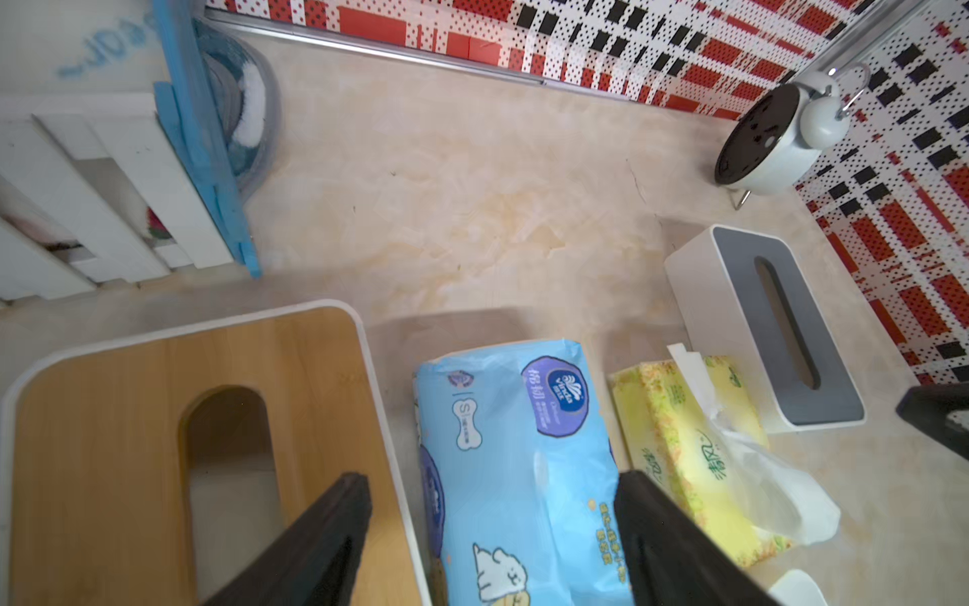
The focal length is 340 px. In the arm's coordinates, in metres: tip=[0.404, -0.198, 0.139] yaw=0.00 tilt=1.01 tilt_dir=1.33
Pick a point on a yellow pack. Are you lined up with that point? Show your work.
Yellow pack: pixel (677, 419)
Where the gripper would land if it went straight down: (428, 495)
Gap right in the image ~ 0.162 m
Gap up in the image ~ 0.041 m
Image right, in the arm's axes = (cos(yaw), sin(yaw)) = (cos(0.00), sin(0.00)) = (1.000, 0.000)
Image up, in the arm's axes = (-sin(yaw), cos(yaw)) = (0.000, 1.000)
Move = gap right * image right + gap up * image up = 0.162 * (1.000, 0.000) + 0.041 * (0.000, 1.000) = (0.162, 0.041) m
Target = tip + move = (0.404, -0.198) + (0.162, 0.041) = (0.566, -0.157) m
Length of the move = sqrt(0.162**2 + 0.041**2) = 0.167 m
Lined up (within 0.02 m)? 0.167 >= 0.02, so no
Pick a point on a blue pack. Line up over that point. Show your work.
Blue pack: pixel (488, 399)
Where the gripper would land if it went straight down: (428, 495)
Gap right in the image ~ 0.025 m
Gap up in the image ~ 0.041 m
Image right, in the arm's axes = (cos(yaw), sin(yaw)) = (cos(0.00), sin(0.00)) = (1.000, 0.000)
Image up, in the arm's axes = (-sin(yaw), cos(yaw)) = (0.000, 1.000)
Move = gap right * image right + gap up * image up = 0.025 * (1.000, 0.000) + 0.041 * (0.000, 1.000) = (0.025, 0.041) m
Target = tip + move = (0.404, -0.198) + (0.025, 0.041) = (0.429, -0.157) m
Length of the move = sqrt(0.025**2 + 0.041**2) = 0.048 m
Lined up already (within 0.02 m)? 0.048 >= 0.02, so no
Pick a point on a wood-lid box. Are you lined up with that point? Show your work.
Wood-lid box: pixel (105, 419)
Where the gripper would land if it went straight down: (428, 495)
Gap right in the image ~ -0.126 m
Gap up in the image ~ 0.023 m
Image right, in the arm's axes = (cos(yaw), sin(yaw)) = (cos(0.00), sin(0.00)) = (1.000, 0.000)
Image up, in the arm's axes = (-sin(yaw), cos(yaw)) = (0.000, 1.000)
Move = gap right * image right + gap up * image up = -0.126 * (1.000, 0.000) + 0.023 * (0.000, 1.000) = (-0.126, 0.023) m
Target = tip + move = (0.404, -0.198) + (-0.126, 0.023) = (0.278, -0.175) m
Length of the move = sqrt((-0.126)**2 + 0.023**2) = 0.128 m
Lined up (within 0.02 m)? 0.128 >= 0.02, so no
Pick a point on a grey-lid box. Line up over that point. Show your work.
Grey-lid box: pixel (775, 315)
Where the gripper would land if it went straight down: (428, 495)
Gap right in the image ~ 0.307 m
Gap up in the image ~ 0.135 m
Image right, in the arm's axes = (cos(yaw), sin(yaw)) = (cos(0.00), sin(0.00)) = (1.000, 0.000)
Image up, in the arm's axes = (-sin(yaw), cos(yaw)) = (0.000, 1.000)
Move = gap right * image right + gap up * image up = 0.307 * (1.000, 0.000) + 0.135 * (0.000, 1.000) = (0.307, 0.135) m
Target = tip + move = (0.404, -0.198) + (0.307, 0.135) = (0.711, -0.063) m
Length of the move = sqrt(0.307**2 + 0.135**2) = 0.335 m
Lined up already (within 0.02 m)? 0.335 >= 0.02, so no
